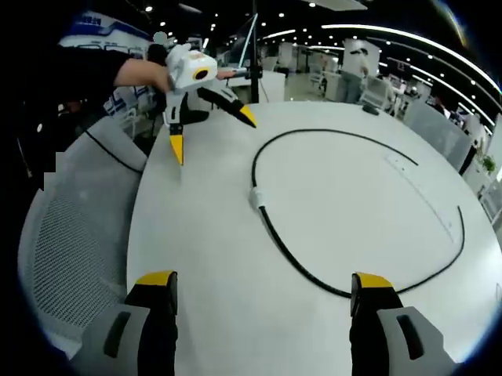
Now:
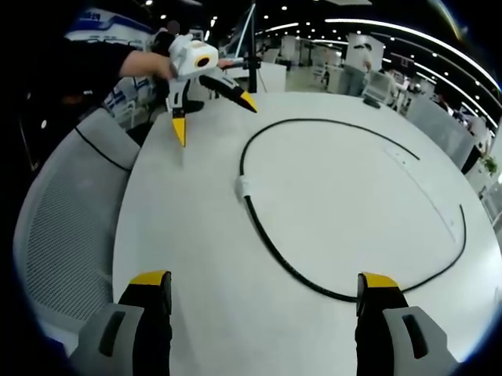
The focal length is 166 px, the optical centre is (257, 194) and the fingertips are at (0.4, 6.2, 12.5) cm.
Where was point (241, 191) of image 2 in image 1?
[256, 201]
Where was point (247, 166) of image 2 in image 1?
[259, 177]
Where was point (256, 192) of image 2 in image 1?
[268, 202]
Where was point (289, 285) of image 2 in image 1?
[297, 285]
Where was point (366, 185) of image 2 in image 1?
[367, 192]
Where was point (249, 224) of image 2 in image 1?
[265, 232]
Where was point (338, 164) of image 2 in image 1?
[340, 173]
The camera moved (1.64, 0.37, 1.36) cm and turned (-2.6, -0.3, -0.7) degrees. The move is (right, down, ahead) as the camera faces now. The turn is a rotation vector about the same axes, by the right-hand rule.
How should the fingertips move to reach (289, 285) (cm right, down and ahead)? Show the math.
In image 1: (297, 285)
Lens distortion: too large to triangulate
Depth ≈ 14.6 cm
Right of the camera ≈ 3.2 cm
Down from the camera ≈ 9.1 cm
From the fingertips = (right, down, depth) - fingertips = (3.2, 9.1, 14.6) - (0.4, 6.2, 12.5) = (2.8, 2.9, 2.1) cm
Between the fingers? no
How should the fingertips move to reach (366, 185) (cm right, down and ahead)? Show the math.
In image 1: (367, 192)
Lens distortion: too large to triangulate
Depth ≈ 23.6 cm
Right of the camera ≈ 18.4 cm
Down from the camera ≈ -1.5 cm
From the fingertips = (right, down, depth) - fingertips = (18.4, -1.5, 23.6) - (0.4, 6.2, 12.5) = (18.0, -7.7, 11.1) cm
Between the fingers? no
